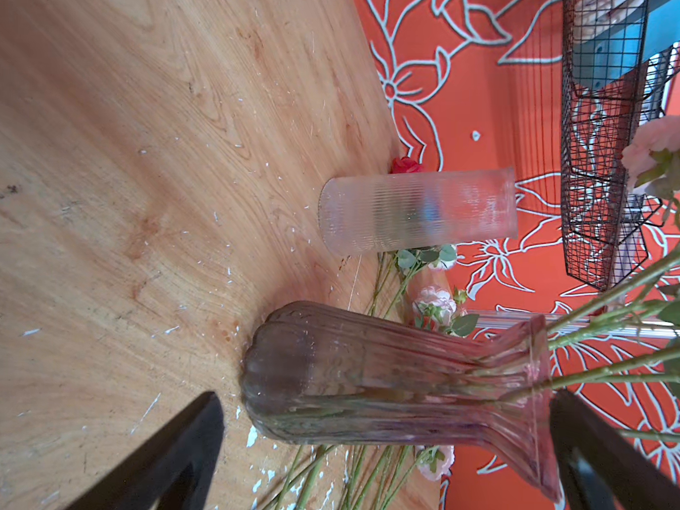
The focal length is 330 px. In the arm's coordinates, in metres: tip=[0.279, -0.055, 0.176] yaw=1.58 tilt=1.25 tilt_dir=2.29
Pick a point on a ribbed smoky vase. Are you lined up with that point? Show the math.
Ribbed smoky vase: pixel (390, 378)
Where the gripper would land if it went straight down: (58, 362)
Gap right in the image ≈ 0.128 m
Gap up in the image ≈ -0.023 m
Image right, in the arm's axes = (cos(yaw), sin(yaw)) = (cos(1.58), sin(1.58)) = (-0.009, 1.000)
Image up, in the arm's axes = (-sin(yaw), cos(yaw)) = (-1.000, -0.009)
Move = gap right × image right + gap up × image up = 0.128 × (-0.009, 1.000) + (-0.023) × (-1.000, -0.009) = (0.022, 0.128) m
Goal = tip + move = (0.279, -0.055) + (0.022, 0.128) = (0.301, 0.073) m
Distance to move = √(0.022² + 0.128²) = 0.130 m
Lined up (within 0.02 m)? 0.130 ≥ 0.02, so no
